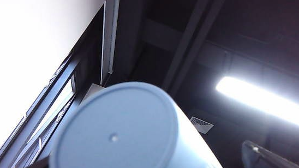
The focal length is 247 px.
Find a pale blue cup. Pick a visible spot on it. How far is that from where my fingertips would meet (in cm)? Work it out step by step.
Where the fingertips would meet: pixel (159, 150), depth: about 13.3 cm
Pale blue cup: pixel (128, 155), depth: about 8.4 cm
Forward = object depth - fingertip depth = 8.4 - 13.3 = -4.9 cm
Right of the fingertips: about -1.0 cm
Down from the fingertips: about -0.8 cm
Straight-line distance = sqrt(forward^2 + right^2 + down^2) = sqrt((-4.9)^2 + (-1.0)^2 + (-0.8)^2) = 5.1 cm
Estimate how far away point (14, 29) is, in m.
1.097
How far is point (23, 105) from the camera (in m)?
1.457
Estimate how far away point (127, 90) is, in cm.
9.9
